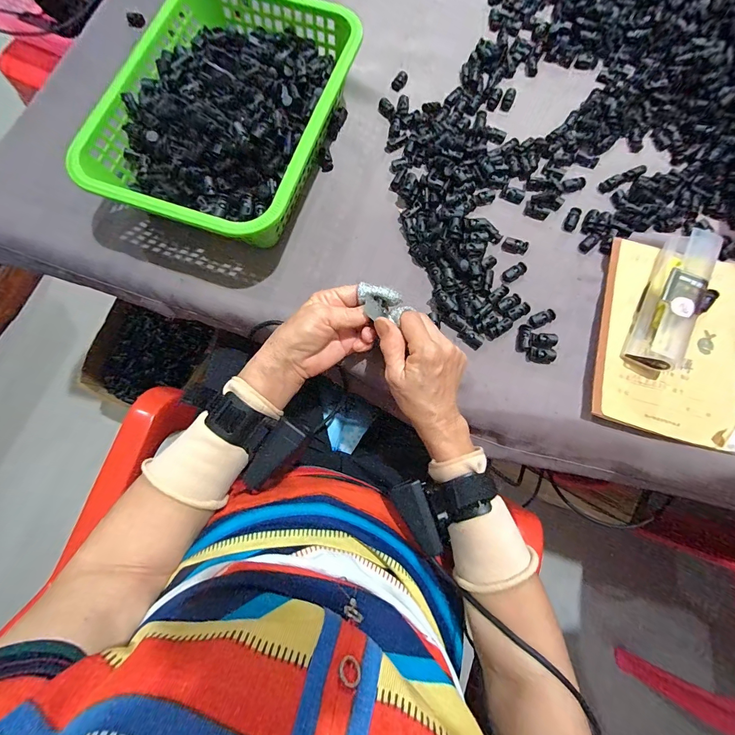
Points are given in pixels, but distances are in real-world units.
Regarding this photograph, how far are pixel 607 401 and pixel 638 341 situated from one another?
0.244 feet

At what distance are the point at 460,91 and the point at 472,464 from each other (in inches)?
18.32

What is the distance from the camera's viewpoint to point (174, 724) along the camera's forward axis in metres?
0.164

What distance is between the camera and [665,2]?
0.446m

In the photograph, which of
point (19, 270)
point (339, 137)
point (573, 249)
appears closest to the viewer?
point (573, 249)

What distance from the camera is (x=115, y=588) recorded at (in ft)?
0.863

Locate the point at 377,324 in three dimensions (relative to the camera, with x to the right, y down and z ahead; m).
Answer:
(0.010, -0.041, 0.328)

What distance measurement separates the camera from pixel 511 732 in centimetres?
24.4

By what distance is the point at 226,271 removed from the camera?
1.318 feet

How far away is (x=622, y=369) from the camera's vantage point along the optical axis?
35.5cm

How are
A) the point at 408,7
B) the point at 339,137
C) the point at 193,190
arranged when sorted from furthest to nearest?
1. the point at 408,7
2. the point at 339,137
3. the point at 193,190

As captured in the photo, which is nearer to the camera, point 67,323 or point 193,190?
point 193,190

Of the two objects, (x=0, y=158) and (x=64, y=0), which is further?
(x=64, y=0)

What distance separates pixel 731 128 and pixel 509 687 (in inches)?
25.14

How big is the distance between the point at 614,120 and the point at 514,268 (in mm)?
244

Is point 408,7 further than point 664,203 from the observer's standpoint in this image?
Yes

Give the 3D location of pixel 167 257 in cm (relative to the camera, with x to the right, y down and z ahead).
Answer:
(-22.8, -12.7, 41.1)

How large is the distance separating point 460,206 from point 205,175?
277 millimetres

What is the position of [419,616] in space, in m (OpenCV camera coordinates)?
(0.042, 0.198, 0.280)

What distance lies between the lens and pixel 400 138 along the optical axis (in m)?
0.431

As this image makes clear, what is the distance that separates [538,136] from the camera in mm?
429

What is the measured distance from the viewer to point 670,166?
41.8cm

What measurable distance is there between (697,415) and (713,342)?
0.085 m
